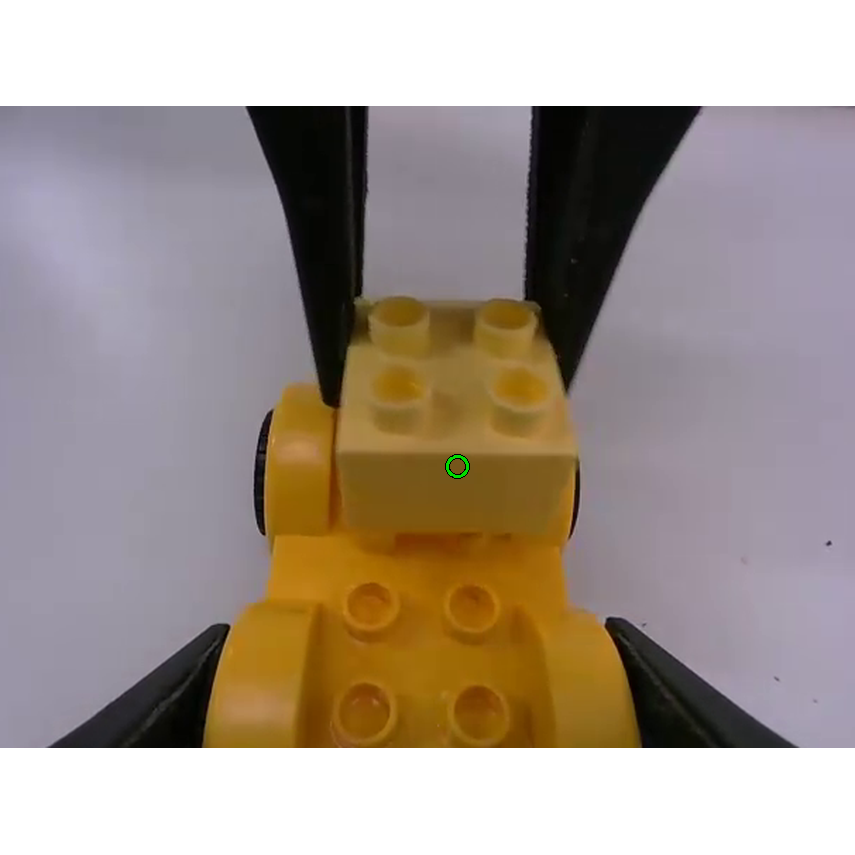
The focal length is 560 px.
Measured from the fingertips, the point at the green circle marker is 3.8 centimeters away.
